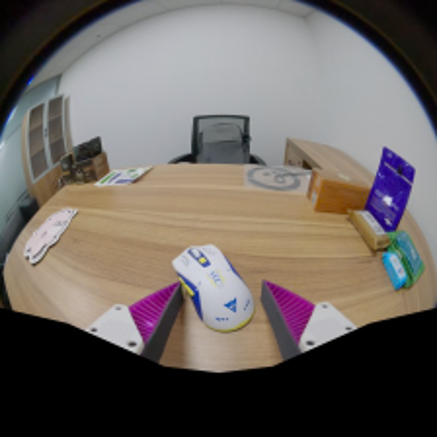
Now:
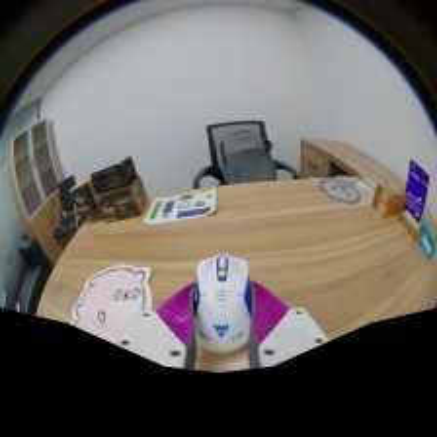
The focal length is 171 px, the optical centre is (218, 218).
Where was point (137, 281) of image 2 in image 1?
[68, 216]
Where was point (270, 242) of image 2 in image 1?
[148, 204]
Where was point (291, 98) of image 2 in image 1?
[288, 98]
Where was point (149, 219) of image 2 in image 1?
[99, 183]
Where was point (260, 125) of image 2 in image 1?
[245, 120]
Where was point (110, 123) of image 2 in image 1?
[117, 106]
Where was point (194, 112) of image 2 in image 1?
[190, 103]
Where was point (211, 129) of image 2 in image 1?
[198, 120]
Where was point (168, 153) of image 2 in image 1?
[163, 139]
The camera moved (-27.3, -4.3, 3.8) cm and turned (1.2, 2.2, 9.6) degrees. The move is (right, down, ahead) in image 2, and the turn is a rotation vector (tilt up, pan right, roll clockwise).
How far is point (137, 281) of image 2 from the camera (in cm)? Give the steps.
Match in image 1: (68, 216)
Lens distortion: too large to triangulate
Estimated depth ≈ 27.2 cm
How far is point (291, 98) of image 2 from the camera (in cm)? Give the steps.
Match in image 1: (288, 98)
Lens distortion: too large to triangulate
Estimated depth ≈ 118.2 cm
